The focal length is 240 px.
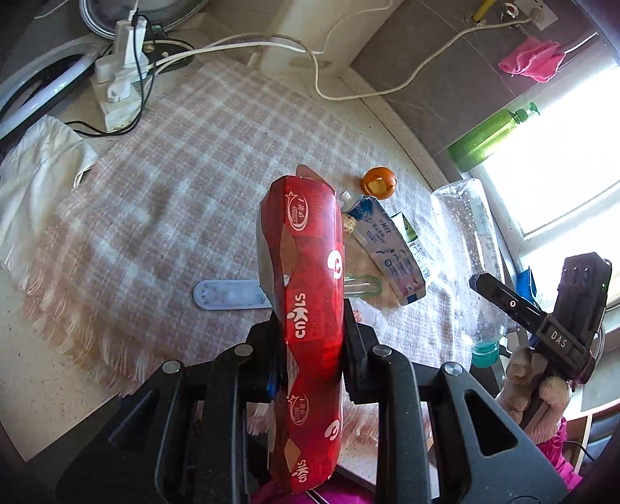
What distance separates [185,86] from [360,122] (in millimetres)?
364

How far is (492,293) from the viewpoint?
0.504 ft

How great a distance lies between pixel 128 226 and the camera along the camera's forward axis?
0.172 metres

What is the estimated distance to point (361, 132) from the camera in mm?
449

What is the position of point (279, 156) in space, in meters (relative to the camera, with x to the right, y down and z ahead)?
(-0.041, -0.118, 0.300)

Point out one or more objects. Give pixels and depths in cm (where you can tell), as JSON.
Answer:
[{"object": "window", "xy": [562, 186]}, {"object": "red carton", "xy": [310, 310], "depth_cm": 8.1}]

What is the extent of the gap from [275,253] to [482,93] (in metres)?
0.564

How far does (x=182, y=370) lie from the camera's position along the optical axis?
64mm

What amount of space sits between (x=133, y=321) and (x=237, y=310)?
9.8cm

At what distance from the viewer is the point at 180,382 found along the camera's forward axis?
58mm

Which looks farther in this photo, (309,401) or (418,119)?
(418,119)

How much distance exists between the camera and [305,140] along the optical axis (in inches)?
13.27

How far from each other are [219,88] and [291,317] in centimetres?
35.7

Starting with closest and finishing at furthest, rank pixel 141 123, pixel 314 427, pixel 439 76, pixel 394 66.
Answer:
pixel 314 427, pixel 141 123, pixel 439 76, pixel 394 66

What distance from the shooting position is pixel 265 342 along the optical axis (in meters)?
0.085

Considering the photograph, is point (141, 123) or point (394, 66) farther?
point (394, 66)

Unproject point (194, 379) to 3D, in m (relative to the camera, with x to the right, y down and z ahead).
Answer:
(-0.040, 0.046, 0.065)

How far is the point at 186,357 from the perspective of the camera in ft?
0.552
